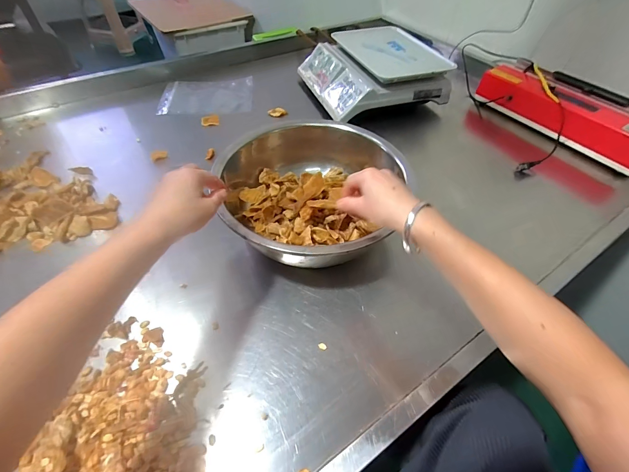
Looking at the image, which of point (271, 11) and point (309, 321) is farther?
point (271, 11)

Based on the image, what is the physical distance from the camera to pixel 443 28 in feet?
3.748

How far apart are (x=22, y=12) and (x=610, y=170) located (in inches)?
103.10

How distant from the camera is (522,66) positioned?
910 mm

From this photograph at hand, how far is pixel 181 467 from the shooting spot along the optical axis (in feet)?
1.157

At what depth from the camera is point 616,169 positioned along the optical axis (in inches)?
28.47

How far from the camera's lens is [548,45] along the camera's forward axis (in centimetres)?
89.2

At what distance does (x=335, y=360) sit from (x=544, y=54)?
1.060 meters

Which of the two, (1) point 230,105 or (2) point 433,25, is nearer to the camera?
(1) point 230,105

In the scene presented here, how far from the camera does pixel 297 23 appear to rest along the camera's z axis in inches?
71.84

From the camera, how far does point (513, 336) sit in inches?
11.77

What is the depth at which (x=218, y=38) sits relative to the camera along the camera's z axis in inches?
83.18

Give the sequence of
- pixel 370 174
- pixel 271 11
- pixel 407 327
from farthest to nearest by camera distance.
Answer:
pixel 271 11 > pixel 407 327 > pixel 370 174

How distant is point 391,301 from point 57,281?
0.425m

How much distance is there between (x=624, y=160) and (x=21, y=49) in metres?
2.683

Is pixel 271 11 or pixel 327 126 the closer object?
pixel 327 126

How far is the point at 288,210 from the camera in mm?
579

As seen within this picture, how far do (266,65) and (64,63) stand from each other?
5.399ft

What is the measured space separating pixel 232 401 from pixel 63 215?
0.486m

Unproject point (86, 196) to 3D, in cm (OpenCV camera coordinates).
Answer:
(-46.5, -8.0, 63.8)

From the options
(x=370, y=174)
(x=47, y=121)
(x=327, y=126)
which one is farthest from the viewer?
(x=47, y=121)

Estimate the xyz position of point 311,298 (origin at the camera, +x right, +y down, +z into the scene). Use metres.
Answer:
(-0.004, 0.103, 0.513)

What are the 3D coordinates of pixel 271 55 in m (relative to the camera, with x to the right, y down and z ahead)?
(-0.154, -0.652, 1.127)
